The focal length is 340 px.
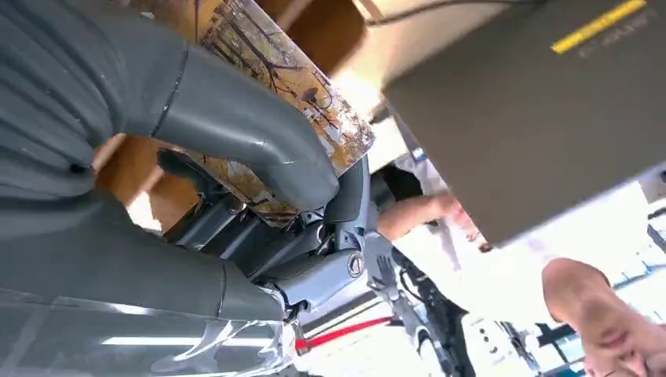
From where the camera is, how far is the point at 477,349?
174.1 centimetres

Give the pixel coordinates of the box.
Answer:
(271,71)

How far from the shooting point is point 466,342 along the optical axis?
175.5 cm

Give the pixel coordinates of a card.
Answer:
(318,103)

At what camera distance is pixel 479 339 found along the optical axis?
5.788 feet

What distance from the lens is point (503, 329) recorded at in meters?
1.837
